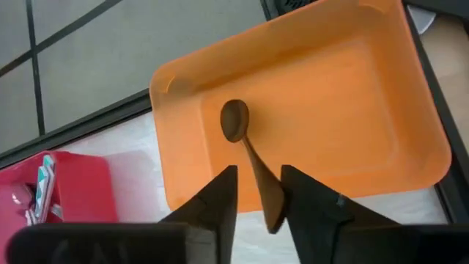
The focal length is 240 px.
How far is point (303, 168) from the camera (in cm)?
21.2
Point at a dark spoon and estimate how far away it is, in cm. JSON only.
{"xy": [236, 120], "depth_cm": 21.7}
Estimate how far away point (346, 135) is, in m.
0.201
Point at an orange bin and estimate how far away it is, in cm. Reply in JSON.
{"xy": [366, 95], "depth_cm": 19.6}
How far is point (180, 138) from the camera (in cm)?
21.7
